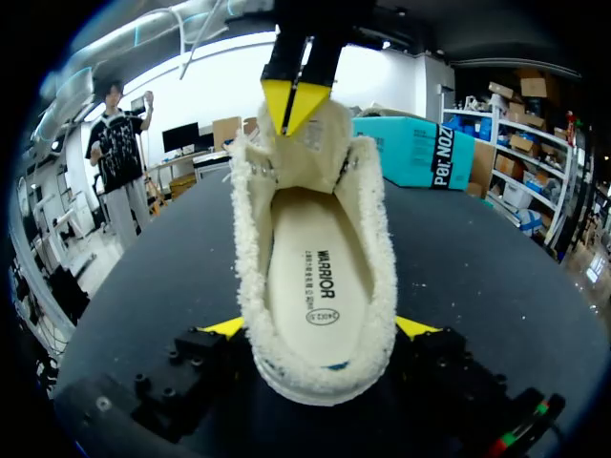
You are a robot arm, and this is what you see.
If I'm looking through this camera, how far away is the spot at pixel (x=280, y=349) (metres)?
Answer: 0.065 metres.
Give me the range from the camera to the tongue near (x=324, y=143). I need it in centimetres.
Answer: 12.8 centimetres.
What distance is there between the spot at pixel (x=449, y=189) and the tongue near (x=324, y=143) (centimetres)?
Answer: 41.3 centimetres.
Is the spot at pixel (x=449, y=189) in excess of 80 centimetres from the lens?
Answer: No.
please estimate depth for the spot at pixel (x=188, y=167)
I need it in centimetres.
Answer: 249.5 centimetres.
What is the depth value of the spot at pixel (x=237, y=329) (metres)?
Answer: 0.086 metres.
